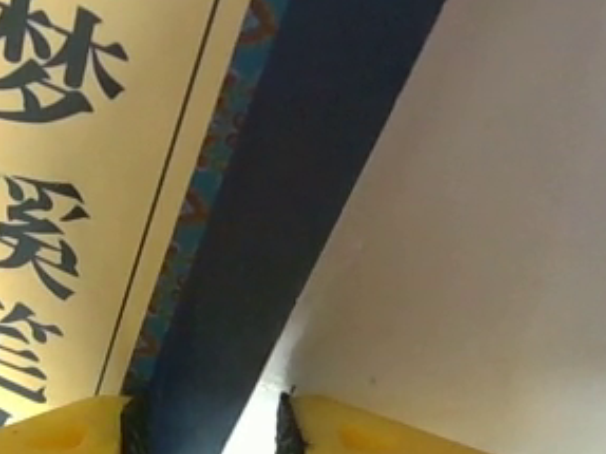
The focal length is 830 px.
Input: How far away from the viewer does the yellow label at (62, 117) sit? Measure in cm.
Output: Roughly 7.8 cm from the viewpoint.
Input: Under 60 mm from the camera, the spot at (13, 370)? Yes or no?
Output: no
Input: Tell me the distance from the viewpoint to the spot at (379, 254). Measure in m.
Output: About 0.082 m.
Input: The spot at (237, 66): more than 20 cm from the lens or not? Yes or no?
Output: no
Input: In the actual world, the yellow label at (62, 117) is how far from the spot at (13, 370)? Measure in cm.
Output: Roughly 3.8 cm.
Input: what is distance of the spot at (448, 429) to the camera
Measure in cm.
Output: The depth is 9.4 cm.
